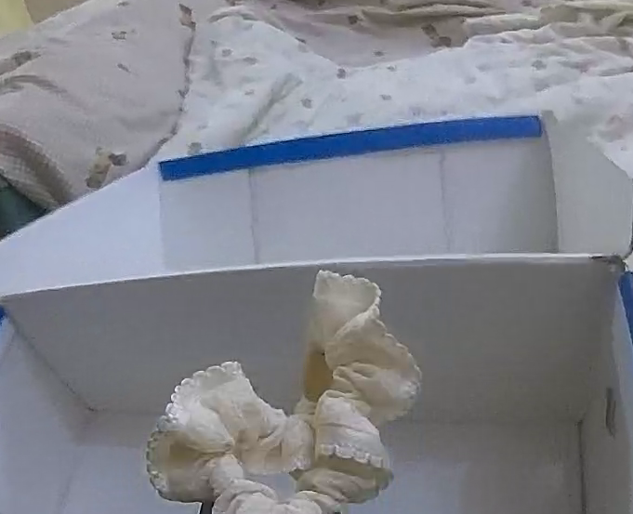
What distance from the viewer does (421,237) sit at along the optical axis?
45.9cm

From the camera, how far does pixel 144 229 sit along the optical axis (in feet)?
1.614

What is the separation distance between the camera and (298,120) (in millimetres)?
910

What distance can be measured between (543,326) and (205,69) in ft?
2.858

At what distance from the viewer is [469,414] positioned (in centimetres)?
30.5

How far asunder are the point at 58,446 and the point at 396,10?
123.7 cm

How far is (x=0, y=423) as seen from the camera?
0.947 ft

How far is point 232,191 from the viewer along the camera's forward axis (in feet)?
1.646

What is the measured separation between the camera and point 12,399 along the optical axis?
302 mm

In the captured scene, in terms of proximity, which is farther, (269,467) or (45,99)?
(45,99)

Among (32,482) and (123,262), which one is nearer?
(32,482)

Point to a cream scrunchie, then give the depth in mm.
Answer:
(283, 437), 117 mm

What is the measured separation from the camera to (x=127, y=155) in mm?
693

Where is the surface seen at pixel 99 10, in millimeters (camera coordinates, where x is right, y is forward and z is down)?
(-405, 1000, -505)

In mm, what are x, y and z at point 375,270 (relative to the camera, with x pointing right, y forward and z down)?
(25, 247, 6)

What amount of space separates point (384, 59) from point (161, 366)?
103.5 centimetres

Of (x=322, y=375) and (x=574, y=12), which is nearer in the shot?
(x=322, y=375)

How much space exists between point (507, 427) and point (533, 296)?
0.327ft
